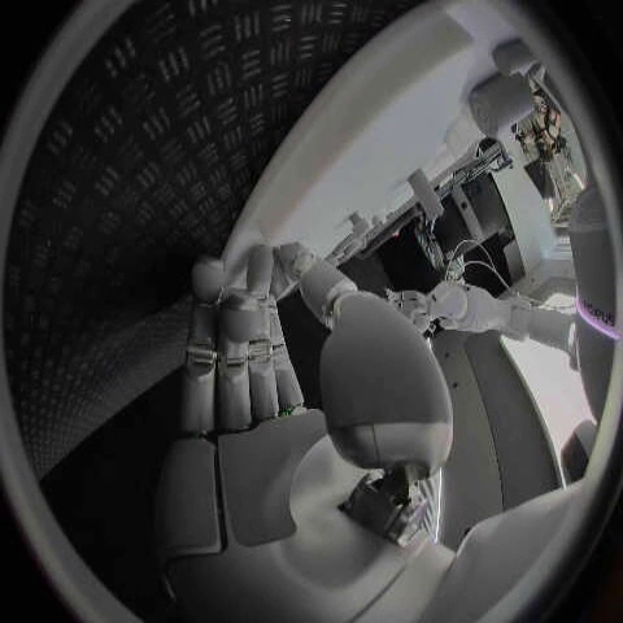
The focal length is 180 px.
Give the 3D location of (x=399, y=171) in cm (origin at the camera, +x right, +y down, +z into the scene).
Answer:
(6.3, -7.6, 9.5)

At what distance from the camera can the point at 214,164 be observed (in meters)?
0.04

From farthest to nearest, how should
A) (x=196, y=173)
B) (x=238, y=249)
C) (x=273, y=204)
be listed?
(x=238, y=249)
(x=273, y=204)
(x=196, y=173)

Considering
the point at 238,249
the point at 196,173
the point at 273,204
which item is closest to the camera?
the point at 196,173

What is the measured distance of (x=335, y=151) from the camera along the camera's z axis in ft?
0.16

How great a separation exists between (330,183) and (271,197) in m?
0.02

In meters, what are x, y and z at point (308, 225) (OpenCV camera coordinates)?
(0.001, -0.035, 0.085)

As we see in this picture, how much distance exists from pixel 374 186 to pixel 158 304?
0.14m

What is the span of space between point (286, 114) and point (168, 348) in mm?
166

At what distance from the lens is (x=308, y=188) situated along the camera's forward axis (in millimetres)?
57

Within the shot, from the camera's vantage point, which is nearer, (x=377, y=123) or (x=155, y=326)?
(x=377, y=123)

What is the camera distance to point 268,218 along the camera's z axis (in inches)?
2.69

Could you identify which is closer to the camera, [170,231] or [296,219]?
[170,231]

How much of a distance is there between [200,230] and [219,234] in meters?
0.01

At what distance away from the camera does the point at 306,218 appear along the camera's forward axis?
7.6cm

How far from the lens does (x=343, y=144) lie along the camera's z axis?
47 millimetres

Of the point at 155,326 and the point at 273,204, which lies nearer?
the point at 273,204

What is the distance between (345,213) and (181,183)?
9.5cm

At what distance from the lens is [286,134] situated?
0.05 metres

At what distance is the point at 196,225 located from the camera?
58 mm

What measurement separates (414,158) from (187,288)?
0.16 metres

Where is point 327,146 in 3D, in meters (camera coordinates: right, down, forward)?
(0.007, -0.044, 0.048)

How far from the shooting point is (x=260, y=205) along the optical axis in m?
0.07
